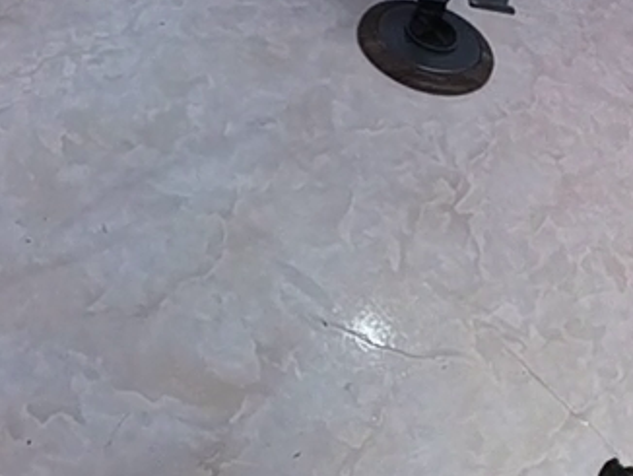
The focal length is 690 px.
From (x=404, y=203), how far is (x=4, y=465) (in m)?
0.233

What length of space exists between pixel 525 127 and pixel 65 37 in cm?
29.2

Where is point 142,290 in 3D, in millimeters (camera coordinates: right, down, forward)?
(-78, 24, 301)

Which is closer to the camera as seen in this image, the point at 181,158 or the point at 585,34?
the point at 181,158

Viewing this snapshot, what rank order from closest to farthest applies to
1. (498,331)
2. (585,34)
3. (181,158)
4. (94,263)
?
(94,263), (498,331), (181,158), (585,34)

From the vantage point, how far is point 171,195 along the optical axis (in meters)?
0.334

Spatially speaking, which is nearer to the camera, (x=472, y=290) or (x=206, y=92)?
(x=472, y=290)

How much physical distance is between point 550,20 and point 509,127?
14.7 cm

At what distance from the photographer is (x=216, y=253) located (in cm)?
32.1

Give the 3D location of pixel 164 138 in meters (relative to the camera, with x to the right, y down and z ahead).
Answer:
(-0.081, -0.052, 0.354)

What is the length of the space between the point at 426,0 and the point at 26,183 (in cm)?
27.6

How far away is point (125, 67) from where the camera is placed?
38.0 cm

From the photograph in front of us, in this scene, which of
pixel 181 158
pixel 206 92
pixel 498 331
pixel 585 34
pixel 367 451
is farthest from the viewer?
pixel 585 34

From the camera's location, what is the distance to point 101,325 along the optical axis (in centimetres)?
28.7

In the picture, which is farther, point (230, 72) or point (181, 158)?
point (230, 72)

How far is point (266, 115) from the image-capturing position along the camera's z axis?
37.8 centimetres

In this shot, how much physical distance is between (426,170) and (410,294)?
0.083 meters

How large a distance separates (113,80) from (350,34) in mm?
160

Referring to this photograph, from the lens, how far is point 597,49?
0.491m

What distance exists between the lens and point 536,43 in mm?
476

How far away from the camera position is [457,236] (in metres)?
0.354

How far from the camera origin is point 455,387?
30.3 centimetres

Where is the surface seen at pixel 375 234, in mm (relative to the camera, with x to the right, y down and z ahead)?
(30, -2, 345)
